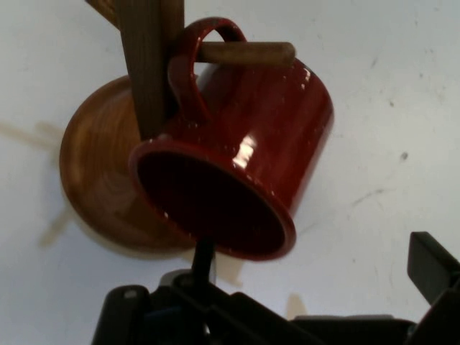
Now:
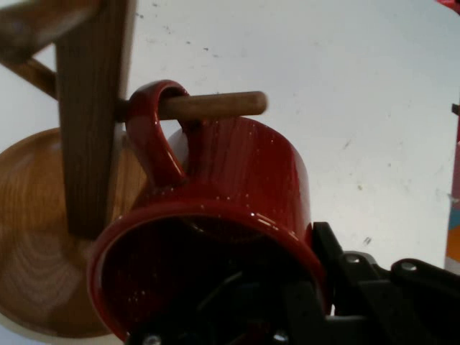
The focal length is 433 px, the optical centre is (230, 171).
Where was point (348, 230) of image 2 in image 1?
[382, 148]
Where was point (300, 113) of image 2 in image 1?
[323, 38]
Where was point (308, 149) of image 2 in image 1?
[334, 73]
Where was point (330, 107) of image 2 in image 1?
[354, 26]
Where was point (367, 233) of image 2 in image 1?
[403, 149]
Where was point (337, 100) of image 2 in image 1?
[360, 17]
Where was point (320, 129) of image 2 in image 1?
[345, 51]
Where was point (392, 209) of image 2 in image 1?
[427, 120]
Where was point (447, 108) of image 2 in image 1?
out of view
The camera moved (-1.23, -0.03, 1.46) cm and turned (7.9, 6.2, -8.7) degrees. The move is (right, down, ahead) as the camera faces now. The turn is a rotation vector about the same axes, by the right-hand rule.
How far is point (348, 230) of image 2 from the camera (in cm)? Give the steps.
Match in image 1: (382, 148)
Lens distortion: small
Without the rotation = (382, 148) rotated by (-7.9, -6.2, 8.7) degrees = (329, 227)
Disparity in x = 329 - 348 = -19 px
Pixels from centre = 329 - 230 = 99 px
Depth = (focal length * move right - pixels from centre * move ahead) / disparity = (433 * (-1.23) - 99 * 1.46) / (-19) = (-532.59 - 144.54) / (-19) = -677.13 / (-19) = 35.6 cm
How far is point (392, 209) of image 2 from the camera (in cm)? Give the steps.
Match in image 1: (427, 120)
Lens distortion: small
Without the rotation = (427, 120) rotated by (-7.9, -6.2, 8.7) degrees = (373, 206)
Disparity in x = 373 - 392 = -19 px
Pixels from centre = 373 - 230 = 143 px
Depth = (focal length * move right - pixels from centre * move ahead) / disparity = (433 * (-1.23) - 143 * 1.46) / (-19) = (-532.59 - 208.78) / (-19) = -741.37 / (-19) = 39.0 cm
